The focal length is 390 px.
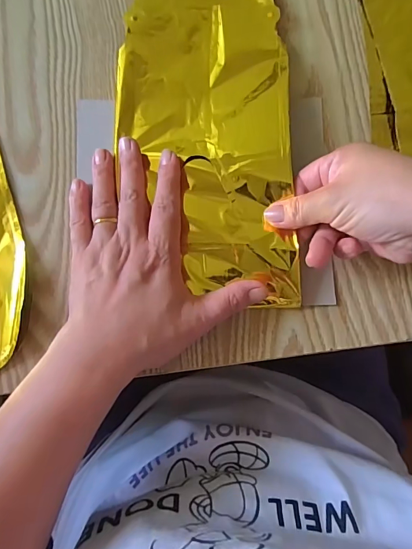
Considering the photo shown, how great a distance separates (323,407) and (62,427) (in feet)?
0.94

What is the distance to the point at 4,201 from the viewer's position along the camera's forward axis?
0.30m

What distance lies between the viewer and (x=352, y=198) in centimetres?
22.7

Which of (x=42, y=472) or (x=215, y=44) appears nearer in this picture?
(x=42, y=472)

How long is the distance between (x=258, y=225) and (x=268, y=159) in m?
0.05

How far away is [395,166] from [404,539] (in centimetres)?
24.9

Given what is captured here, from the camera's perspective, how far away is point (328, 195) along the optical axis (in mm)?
240

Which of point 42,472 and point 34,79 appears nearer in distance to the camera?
point 42,472

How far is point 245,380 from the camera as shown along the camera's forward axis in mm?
393

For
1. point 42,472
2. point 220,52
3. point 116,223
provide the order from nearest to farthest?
point 42,472, point 116,223, point 220,52

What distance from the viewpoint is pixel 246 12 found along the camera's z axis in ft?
1.01

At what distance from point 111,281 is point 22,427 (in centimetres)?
10.0

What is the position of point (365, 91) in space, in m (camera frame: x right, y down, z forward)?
(0.129, -0.148, 0.311)

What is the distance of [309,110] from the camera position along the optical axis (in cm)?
30.8

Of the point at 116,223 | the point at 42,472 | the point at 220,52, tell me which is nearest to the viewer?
the point at 42,472

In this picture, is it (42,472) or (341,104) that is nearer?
(42,472)

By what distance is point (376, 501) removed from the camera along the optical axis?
11.65 inches

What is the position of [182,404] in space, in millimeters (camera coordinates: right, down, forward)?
(-24, 134, 410)

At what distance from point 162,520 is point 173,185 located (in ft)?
0.74

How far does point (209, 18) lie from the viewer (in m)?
0.31

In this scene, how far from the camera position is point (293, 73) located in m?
0.31

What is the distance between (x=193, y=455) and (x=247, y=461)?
0.04 m

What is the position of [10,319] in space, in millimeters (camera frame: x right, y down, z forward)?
(-140, 31, 280)
